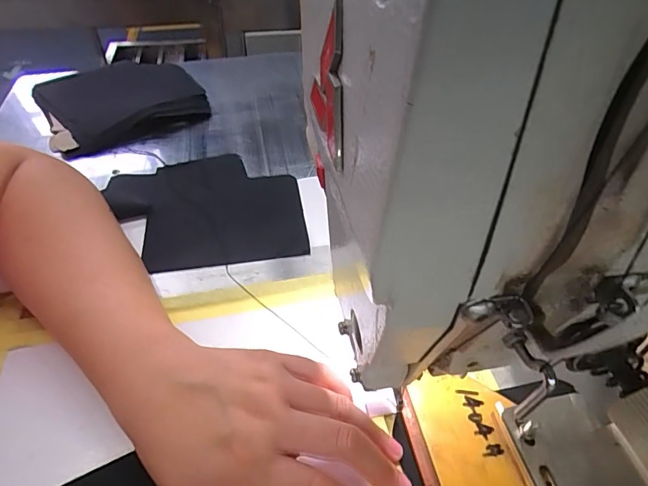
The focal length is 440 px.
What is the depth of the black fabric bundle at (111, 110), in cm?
50.1
